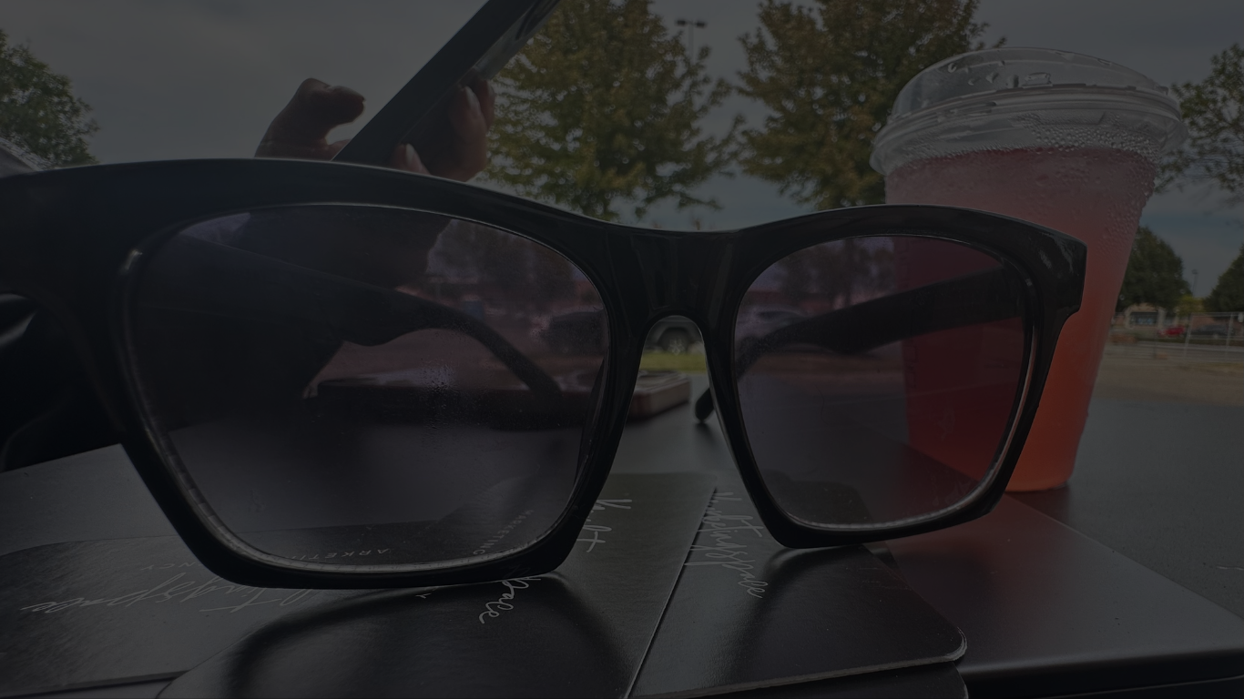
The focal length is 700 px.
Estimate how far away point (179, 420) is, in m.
0.170
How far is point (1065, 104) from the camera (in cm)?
22.2
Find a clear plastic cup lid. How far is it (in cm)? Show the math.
Position in the image: (1025, 108)
Opposite edges: (891, 114), (1177, 104)
Apparent span = √((1177 − 891)² + (114 − 104)²) = 286 px
True span ≈ 9.5 cm
Distance from the camera = focal length × true span ÷ apparent span = 700 × 9.5 ÷ 286 = 23.3 cm
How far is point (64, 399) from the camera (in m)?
0.206
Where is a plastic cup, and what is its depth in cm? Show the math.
Position in the image: (1044, 179)
Opposite edges: (1018, 48), (1070, 474)
Apparent span = √((1070 − 1018)² + (474 − 48)²) = 429 px
True span ≈ 14.4 cm
Distance from the camera = focal length × true span ÷ apparent span = 700 × 14.4 ÷ 429 = 23.5 cm
